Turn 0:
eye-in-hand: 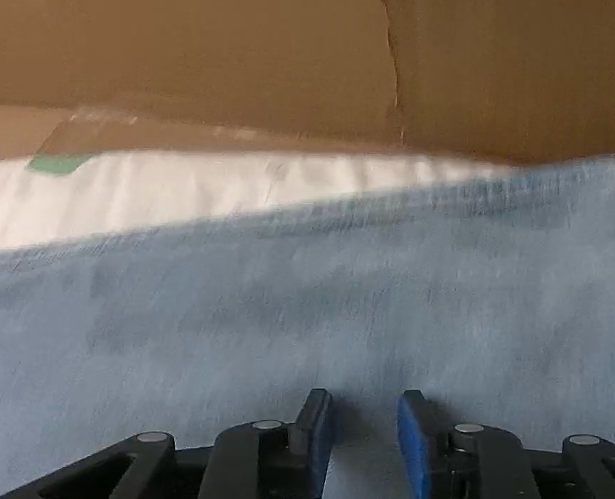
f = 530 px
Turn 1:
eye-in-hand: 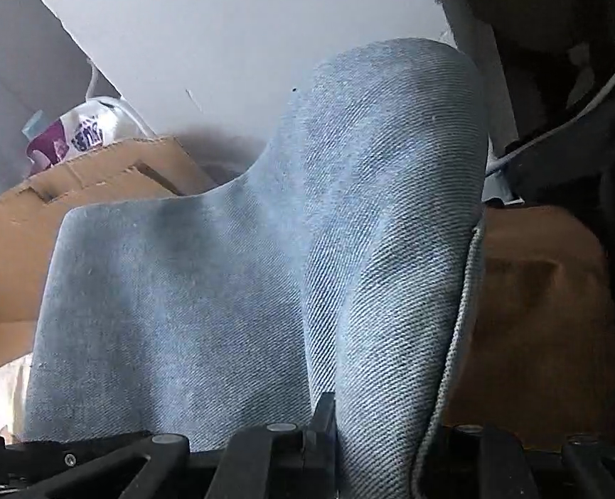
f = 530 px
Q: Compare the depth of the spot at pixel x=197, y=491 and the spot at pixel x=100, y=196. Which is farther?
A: The spot at pixel x=100, y=196.
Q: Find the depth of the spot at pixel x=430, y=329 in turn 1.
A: Around 0.099 m.
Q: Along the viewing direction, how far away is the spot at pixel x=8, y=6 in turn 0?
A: Around 0.244 m.
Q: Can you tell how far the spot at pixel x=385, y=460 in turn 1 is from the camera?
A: Around 0.092 m.
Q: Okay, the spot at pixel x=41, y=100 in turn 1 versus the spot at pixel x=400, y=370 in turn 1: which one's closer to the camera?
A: The spot at pixel x=400, y=370 in turn 1.
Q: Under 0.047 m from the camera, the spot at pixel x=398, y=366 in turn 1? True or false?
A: False.
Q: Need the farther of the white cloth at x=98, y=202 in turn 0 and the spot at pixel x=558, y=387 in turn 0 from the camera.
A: The white cloth at x=98, y=202 in turn 0.
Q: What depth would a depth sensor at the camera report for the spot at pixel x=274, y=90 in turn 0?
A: Around 0.224 m.
